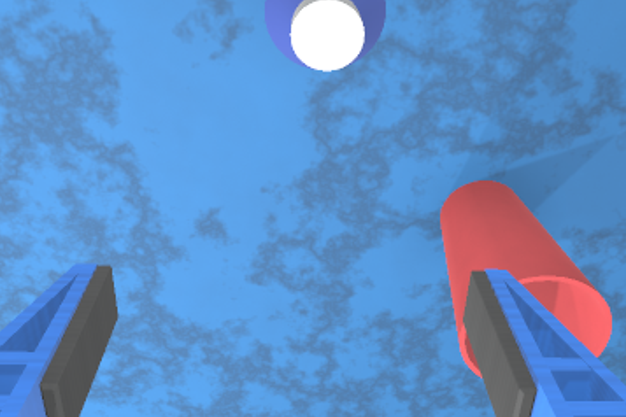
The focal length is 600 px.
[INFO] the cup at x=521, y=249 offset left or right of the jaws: Right: 12.1 cm.
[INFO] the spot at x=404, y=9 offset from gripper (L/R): Right: 6.3 cm.
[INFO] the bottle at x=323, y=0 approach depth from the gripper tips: 15.9 cm.
